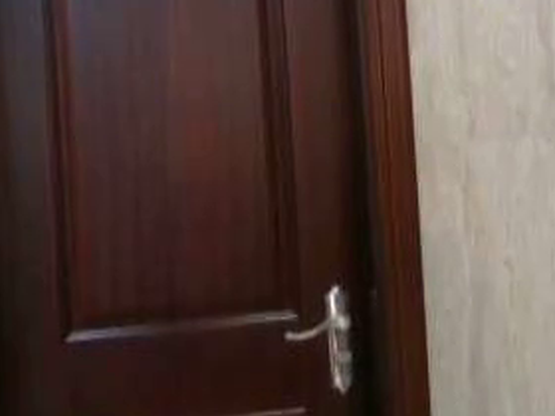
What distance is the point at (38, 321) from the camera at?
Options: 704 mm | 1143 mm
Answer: 1143 mm
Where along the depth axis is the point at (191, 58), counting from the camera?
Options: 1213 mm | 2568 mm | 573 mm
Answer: 1213 mm
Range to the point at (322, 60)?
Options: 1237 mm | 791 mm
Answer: 1237 mm
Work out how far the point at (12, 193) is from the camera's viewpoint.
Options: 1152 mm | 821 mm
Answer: 1152 mm
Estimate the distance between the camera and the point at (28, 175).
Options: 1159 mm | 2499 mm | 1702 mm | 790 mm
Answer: 1159 mm
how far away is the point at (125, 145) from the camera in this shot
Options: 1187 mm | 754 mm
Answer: 1187 mm
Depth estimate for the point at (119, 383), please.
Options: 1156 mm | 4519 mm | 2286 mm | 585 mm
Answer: 1156 mm
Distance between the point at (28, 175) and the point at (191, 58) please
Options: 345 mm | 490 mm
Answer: 345 mm
